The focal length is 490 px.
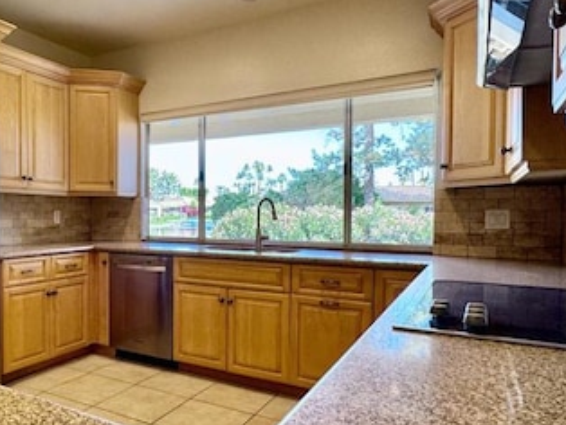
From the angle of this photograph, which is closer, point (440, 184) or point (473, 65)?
point (473, 65)

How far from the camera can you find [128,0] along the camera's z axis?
3.17 metres

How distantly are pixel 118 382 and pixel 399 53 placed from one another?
2795 millimetres

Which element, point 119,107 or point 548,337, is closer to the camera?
point 548,337

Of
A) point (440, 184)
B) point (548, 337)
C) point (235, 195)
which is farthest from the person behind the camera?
point (235, 195)

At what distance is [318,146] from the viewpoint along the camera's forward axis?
3705mm

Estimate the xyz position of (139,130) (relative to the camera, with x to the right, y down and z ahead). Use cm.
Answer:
(-126, -72, 410)

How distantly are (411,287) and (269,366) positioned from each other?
55.4 inches

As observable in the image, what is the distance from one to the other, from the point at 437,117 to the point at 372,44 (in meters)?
0.63

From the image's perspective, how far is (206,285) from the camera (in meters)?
3.21

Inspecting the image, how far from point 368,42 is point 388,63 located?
20cm

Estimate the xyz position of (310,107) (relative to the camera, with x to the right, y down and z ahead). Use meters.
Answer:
(0.16, -0.76, 3.72)

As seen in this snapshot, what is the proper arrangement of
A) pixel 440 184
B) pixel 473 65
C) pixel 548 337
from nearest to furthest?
pixel 548 337 < pixel 473 65 < pixel 440 184

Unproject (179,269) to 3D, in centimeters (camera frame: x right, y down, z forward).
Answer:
(-73, 39, 327)

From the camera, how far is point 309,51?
11.7 feet

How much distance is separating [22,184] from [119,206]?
3.43 ft

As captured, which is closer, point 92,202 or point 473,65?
point 473,65

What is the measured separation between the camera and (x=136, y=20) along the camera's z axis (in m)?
3.51

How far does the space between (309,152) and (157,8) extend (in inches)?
58.7

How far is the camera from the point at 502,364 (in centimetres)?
98

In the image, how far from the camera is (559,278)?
7.56ft

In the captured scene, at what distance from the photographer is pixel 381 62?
3.41 metres

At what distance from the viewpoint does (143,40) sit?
155 inches
